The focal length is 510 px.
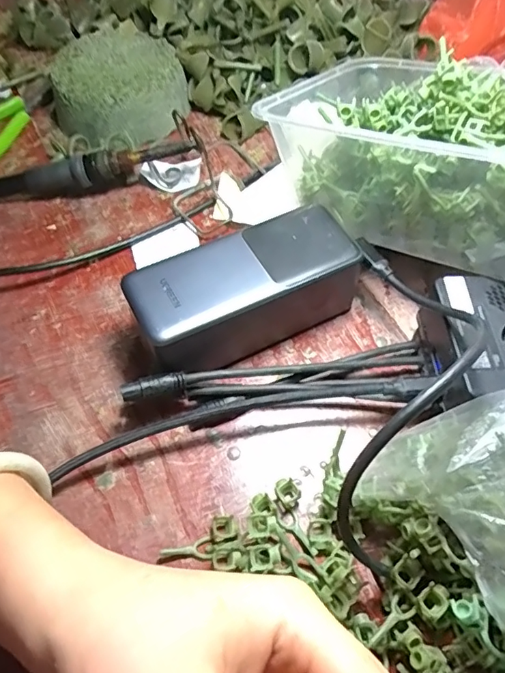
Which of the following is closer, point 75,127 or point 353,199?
point 353,199

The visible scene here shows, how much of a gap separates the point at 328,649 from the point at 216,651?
0.107 ft

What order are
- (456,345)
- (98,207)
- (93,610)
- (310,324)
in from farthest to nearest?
(98,207), (310,324), (456,345), (93,610)

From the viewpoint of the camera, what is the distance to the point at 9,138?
1.369ft

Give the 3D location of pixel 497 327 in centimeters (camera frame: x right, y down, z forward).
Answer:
(12.4, -0.5, 25.8)

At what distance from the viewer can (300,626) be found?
0.499ft

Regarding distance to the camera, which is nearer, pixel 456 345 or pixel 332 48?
pixel 456 345

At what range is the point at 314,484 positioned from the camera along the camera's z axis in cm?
26.4

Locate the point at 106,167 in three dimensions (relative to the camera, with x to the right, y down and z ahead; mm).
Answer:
(-104, -120, 361)

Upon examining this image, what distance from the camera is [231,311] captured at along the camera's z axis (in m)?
0.267

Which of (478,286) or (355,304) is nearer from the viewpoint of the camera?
(478,286)

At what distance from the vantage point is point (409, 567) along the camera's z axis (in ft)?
0.726

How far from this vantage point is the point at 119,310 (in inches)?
12.87

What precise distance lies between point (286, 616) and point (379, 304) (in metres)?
0.215

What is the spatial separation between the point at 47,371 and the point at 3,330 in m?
0.045

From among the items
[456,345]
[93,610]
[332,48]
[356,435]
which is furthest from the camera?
[332,48]

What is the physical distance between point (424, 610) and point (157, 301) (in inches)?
7.41

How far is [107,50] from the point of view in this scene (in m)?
0.411

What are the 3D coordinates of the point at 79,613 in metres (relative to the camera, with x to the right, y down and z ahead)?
(-0.052, 0.084, 0.154)

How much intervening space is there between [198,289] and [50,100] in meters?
0.290

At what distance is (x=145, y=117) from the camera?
0.402m

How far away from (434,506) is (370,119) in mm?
208

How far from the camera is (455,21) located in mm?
432
